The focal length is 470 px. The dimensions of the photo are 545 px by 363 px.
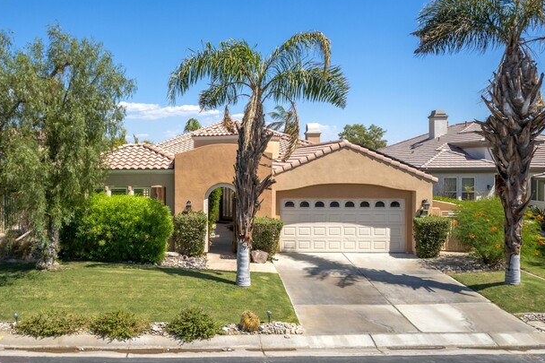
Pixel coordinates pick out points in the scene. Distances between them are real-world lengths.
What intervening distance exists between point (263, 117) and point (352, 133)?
44.4 meters

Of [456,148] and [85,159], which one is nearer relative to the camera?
[85,159]

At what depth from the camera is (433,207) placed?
1769 cm

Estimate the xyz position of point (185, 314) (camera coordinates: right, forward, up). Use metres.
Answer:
(-1.76, 9.44, -2.68)

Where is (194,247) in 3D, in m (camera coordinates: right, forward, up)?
(-2.66, 15.87, -2.25)

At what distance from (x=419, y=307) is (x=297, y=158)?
25.6 ft

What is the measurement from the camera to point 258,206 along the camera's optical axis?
12.8m

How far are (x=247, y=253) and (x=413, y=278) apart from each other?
5.22 m

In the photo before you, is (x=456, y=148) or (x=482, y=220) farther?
(x=456, y=148)

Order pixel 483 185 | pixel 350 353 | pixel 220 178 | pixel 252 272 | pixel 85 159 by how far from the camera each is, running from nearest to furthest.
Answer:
pixel 350 353 < pixel 85 159 < pixel 252 272 < pixel 220 178 < pixel 483 185

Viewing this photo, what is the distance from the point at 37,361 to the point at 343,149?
11941 mm

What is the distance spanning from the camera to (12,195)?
11.7 metres

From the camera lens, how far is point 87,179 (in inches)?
480

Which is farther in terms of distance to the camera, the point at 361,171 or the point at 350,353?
the point at 361,171

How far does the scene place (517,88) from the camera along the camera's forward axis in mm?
12030

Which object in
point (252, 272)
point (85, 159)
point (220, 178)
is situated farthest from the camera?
point (220, 178)

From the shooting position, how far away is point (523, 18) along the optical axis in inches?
475

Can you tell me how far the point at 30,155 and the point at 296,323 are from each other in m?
7.12

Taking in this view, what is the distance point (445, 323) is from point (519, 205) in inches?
163

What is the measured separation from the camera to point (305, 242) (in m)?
17.3

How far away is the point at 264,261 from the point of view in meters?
15.6

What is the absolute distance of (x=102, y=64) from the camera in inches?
475

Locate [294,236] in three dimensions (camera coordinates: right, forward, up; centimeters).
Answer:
(81, 1725, -201)
